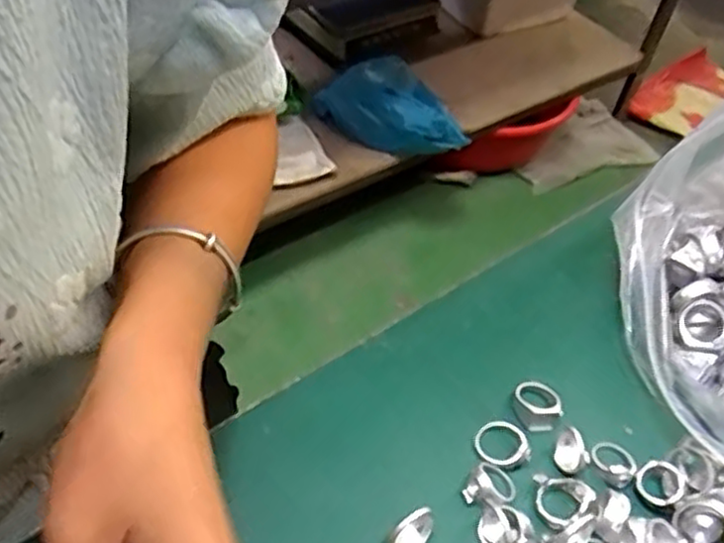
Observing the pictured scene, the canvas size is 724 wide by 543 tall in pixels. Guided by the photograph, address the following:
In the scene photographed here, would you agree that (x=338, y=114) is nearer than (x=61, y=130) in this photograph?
No

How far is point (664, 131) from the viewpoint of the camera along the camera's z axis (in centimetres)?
174.9

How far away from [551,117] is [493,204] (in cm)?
21.8

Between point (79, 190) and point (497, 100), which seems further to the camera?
point (497, 100)

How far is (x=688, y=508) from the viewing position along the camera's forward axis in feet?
1.029

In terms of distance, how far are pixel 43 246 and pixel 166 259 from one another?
70 millimetres

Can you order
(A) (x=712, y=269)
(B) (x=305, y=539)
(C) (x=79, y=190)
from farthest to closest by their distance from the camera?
(A) (x=712, y=269) → (B) (x=305, y=539) → (C) (x=79, y=190)

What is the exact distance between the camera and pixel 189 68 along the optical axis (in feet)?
0.860

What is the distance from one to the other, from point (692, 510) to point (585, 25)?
1538 millimetres

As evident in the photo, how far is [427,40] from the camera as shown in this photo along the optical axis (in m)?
1.532

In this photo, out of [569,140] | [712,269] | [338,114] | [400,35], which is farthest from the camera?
[569,140]

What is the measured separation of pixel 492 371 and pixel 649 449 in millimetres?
83

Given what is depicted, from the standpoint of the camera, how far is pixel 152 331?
0.252m

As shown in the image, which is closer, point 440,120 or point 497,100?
point 440,120

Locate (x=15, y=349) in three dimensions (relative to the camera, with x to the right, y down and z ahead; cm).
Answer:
(-11.4, 2.6, 22.7)

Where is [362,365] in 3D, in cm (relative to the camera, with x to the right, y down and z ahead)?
(0.0, 4.8, 36.4)

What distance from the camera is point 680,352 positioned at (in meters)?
0.376

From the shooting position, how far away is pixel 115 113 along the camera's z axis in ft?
0.796

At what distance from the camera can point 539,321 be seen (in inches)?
16.20

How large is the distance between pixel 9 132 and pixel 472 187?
139.2 centimetres

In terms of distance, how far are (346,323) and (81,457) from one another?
1134 millimetres

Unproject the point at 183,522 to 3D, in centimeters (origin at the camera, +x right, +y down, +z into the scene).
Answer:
(-5.3, 7.5, 21.0)

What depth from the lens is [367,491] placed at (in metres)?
0.324
